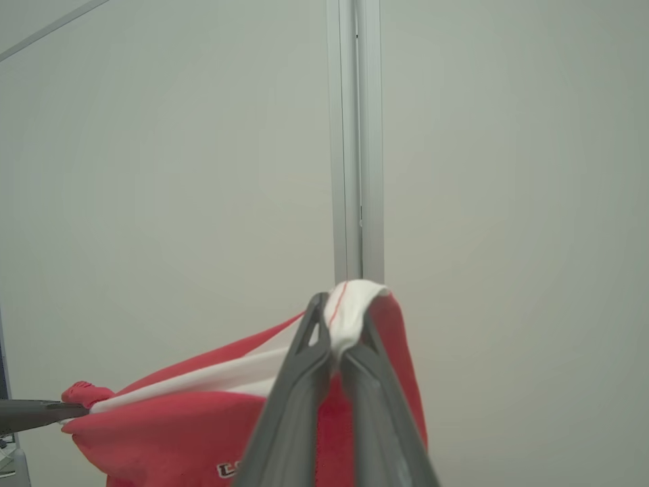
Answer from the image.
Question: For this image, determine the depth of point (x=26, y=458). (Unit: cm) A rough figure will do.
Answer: About 83cm

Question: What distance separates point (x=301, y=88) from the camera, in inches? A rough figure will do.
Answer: About 19in

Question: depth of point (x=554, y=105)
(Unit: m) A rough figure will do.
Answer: About 0.35m

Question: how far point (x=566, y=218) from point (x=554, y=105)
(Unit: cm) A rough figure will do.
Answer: About 12cm

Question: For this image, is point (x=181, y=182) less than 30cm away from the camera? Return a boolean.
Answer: False

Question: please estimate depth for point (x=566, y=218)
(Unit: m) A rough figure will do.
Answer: About 0.35m

